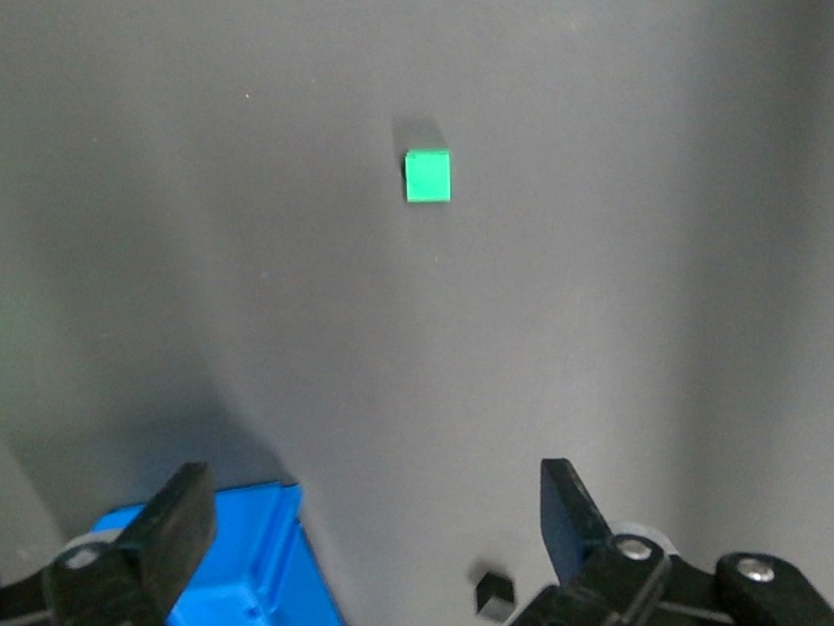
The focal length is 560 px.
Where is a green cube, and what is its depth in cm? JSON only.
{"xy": [427, 168], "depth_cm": 46.7}
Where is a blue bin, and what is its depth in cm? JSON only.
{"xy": [257, 576], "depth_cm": 50.4}
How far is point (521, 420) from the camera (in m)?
0.564
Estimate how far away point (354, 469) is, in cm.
59.9
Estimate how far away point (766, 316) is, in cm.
50.8
